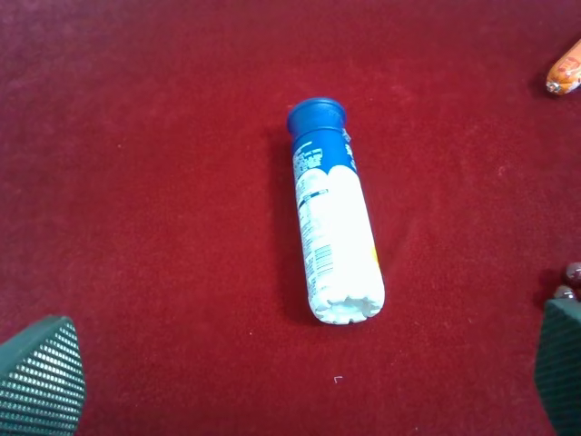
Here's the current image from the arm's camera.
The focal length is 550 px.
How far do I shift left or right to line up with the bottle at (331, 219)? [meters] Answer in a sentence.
It's 0.025 meters to the right.
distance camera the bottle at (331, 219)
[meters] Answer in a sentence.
I'd estimate 0.373 meters.
